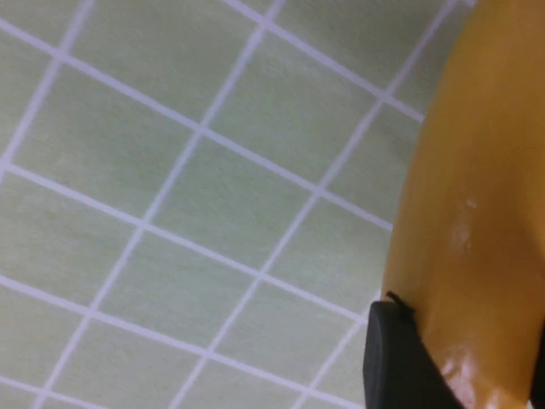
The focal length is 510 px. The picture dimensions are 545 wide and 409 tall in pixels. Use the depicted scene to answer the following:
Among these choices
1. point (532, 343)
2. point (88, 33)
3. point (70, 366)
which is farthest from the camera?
point (70, 366)

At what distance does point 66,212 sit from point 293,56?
9.2cm

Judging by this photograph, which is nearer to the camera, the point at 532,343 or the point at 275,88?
the point at 532,343

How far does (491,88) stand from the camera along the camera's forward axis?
111mm

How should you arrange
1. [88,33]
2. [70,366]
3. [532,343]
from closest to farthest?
[532,343], [88,33], [70,366]

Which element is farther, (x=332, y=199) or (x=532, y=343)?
(x=332, y=199)

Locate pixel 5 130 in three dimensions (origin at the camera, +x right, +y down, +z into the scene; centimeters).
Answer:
(-8.3, -2.3, 16.0)

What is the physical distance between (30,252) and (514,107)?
0.503ft

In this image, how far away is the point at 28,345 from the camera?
187 millimetres

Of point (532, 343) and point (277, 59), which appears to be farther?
point (277, 59)

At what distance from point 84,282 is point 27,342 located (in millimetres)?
32

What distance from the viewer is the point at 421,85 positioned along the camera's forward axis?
176 millimetres

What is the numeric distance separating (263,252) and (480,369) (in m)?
0.092

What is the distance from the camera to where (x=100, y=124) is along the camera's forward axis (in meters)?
0.164

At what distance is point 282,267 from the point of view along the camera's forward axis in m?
0.193

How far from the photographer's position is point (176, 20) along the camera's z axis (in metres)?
0.157

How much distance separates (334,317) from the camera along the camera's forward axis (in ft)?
0.672

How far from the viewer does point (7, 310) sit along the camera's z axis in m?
0.181

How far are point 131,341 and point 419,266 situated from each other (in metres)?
0.122

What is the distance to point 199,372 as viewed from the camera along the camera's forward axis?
0.670 feet

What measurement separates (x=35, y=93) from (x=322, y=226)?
0.105 meters

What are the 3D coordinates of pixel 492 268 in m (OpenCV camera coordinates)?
(0.048, 0.014, 0.112)

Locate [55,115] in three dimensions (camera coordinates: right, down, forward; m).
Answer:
(-0.068, -0.028, 0.161)
